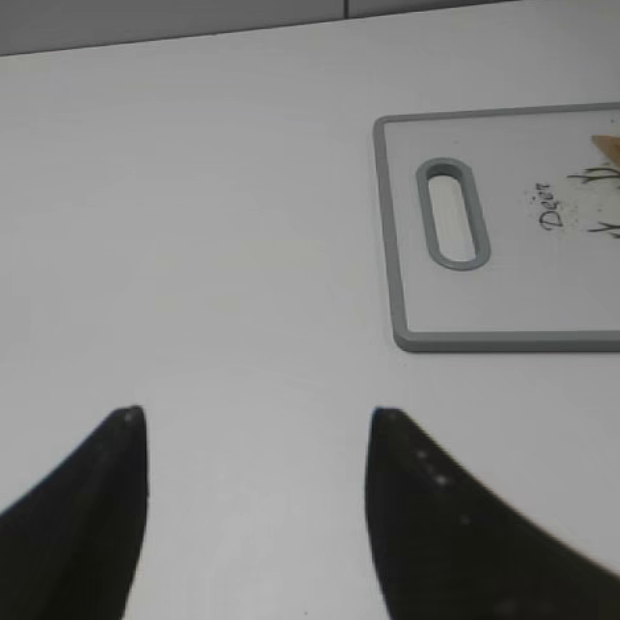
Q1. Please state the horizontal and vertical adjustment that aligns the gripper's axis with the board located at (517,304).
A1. 0.164 meters to the right and 0.080 meters down

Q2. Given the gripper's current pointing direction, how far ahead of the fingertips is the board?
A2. 0.270 meters

